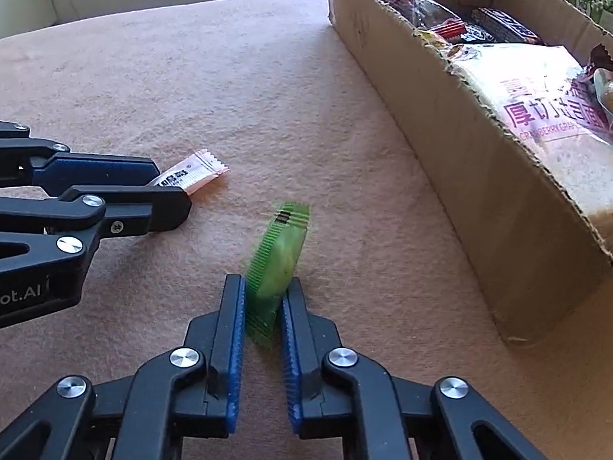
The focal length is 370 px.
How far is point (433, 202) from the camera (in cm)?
14.5
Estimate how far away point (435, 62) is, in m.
0.109
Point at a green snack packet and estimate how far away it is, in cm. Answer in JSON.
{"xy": [276, 263], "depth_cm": 10.9}
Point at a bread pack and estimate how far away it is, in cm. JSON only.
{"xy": [557, 123], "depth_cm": 10.9}
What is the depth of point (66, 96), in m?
0.231
